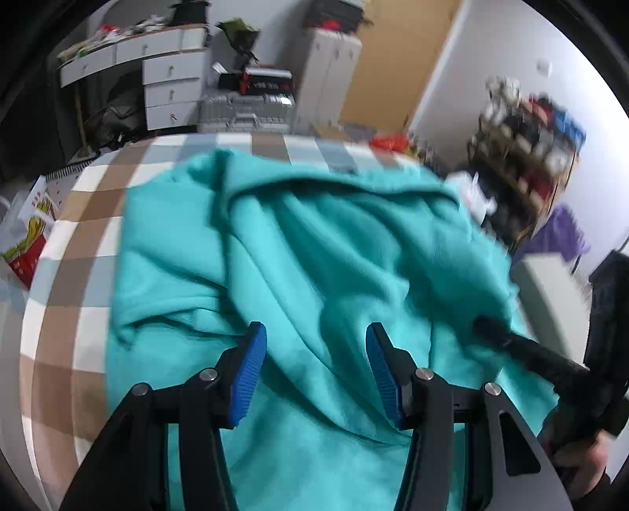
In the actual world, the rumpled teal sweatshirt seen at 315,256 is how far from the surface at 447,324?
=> 14.0 centimetres
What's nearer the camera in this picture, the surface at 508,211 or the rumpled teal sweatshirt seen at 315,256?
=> the rumpled teal sweatshirt seen at 315,256
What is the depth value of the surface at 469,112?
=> 124.1 centimetres
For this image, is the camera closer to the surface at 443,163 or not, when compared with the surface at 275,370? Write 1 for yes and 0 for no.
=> 0
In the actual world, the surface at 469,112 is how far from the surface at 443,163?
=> 49.7 centimetres
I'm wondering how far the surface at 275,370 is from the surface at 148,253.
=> 13.9 centimetres
